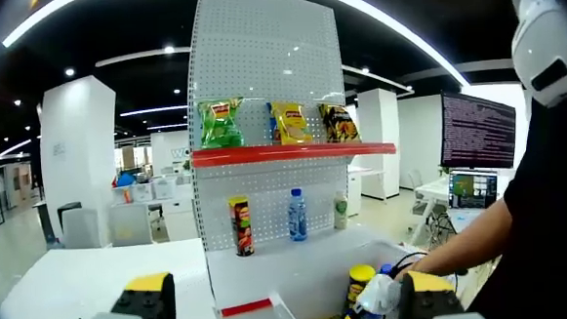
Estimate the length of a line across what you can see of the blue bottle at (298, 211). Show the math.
Actual size ≈ 20.8 cm
Edges: (298, 188), (298, 240)
Size in pixels = 240 − 188 = 52 px
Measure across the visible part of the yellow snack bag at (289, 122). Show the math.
Actual size ≈ 10.1 cm
Edges: (277, 126), (304, 118)
Size in pixels = √((304 − 277)² + (126 − 118)²) = 28 px
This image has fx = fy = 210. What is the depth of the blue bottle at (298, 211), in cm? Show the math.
Depth = focal length × actual size ÷ size in pixels = 210 × 20.8 ÷ 52 = 84.0 cm
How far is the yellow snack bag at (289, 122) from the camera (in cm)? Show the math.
Depth = focal length × actual size ÷ size in pixels = 210 × 10.1 ÷ 28 = 75.8 cm
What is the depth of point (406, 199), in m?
4.12
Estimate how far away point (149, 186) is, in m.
2.18
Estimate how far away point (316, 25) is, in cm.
82.8
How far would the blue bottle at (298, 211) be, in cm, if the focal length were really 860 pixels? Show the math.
Depth = focal length × actual size ÷ size in pixels = 860 × 20.8 ÷ 52 = 344.0 cm
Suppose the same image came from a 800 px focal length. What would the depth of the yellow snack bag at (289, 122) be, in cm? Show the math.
Depth = focal length × actual size ÷ size in pixels = 800 × 10.1 ÷ 28 = 288.6 cm
